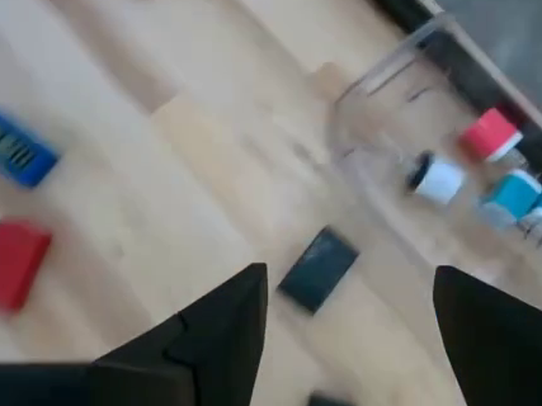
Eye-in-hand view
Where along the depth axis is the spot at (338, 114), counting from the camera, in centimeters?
35cm
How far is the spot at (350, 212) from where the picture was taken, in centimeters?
34cm
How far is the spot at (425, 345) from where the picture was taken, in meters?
0.31m
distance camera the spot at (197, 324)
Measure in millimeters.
72mm
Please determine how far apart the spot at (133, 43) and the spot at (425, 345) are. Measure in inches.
14in
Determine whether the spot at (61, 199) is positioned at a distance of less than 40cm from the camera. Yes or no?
Yes
